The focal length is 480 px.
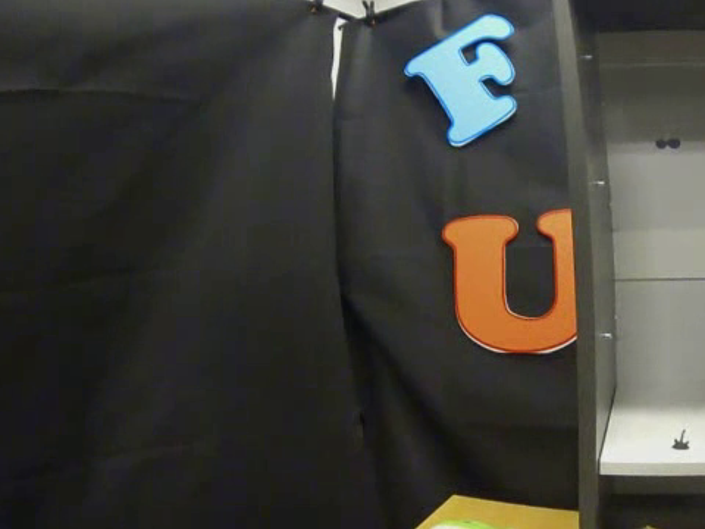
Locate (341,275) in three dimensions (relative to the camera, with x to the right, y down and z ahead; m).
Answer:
(-0.025, 0.027, 1.039)

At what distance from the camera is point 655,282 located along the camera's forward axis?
0.48 m

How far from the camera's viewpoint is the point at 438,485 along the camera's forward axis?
2.991ft

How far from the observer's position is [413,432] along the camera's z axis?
94.9 centimetres

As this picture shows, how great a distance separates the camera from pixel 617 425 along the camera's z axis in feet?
1.23

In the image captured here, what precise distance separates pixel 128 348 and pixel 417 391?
0.59 m

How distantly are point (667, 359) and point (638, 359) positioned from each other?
39 mm

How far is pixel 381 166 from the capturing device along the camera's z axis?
1008 millimetres

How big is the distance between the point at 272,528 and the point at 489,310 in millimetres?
692

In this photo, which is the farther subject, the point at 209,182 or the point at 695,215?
the point at 209,182

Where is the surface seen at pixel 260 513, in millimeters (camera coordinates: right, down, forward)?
(-236, 551, 831)

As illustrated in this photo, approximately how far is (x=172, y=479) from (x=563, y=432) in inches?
29.49

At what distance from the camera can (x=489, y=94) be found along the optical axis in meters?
0.88

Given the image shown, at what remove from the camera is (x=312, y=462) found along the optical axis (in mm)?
924

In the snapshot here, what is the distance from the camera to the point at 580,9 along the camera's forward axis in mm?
397

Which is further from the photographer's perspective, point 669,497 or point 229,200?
point 229,200

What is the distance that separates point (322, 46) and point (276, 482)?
1111 mm

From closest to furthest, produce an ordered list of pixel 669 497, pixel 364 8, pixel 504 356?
pixel 669 497 → pixel 504 356 → pixel 364 8

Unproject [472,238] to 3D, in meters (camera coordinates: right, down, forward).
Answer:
(0.229, -0.058, 0.880)

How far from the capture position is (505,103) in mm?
857

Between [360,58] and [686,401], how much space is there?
1.07 meters

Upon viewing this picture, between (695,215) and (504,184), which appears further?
(504,184)

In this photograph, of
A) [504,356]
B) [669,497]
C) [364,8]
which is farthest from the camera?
[364,8]
